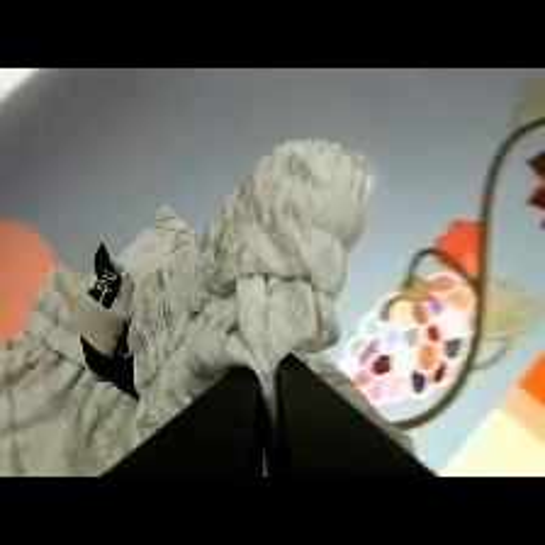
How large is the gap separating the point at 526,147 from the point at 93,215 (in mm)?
344

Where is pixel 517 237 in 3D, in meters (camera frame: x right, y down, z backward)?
(0.190, -0.033, -0.422)

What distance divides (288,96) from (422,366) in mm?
251

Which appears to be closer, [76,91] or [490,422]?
[490,422]

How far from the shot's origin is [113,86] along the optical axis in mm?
525

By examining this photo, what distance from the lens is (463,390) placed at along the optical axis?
39.1 cm

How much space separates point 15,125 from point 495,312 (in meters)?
0.432

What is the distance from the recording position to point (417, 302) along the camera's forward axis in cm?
41.7

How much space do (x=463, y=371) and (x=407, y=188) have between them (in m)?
0.144

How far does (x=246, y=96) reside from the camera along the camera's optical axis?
502 mm

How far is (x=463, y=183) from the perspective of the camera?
0.442m

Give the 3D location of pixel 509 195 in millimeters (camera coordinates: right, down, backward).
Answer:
(190, -64, -434)

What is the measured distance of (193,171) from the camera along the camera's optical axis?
0.484m

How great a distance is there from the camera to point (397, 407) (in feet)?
1.291

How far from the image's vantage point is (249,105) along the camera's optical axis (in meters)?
0.498

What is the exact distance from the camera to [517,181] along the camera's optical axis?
0.436 metres

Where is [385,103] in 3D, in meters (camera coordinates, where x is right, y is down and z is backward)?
(0.107, -0.146, -0.476)

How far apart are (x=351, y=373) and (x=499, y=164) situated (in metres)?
0.197

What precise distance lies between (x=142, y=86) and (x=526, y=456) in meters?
0.421
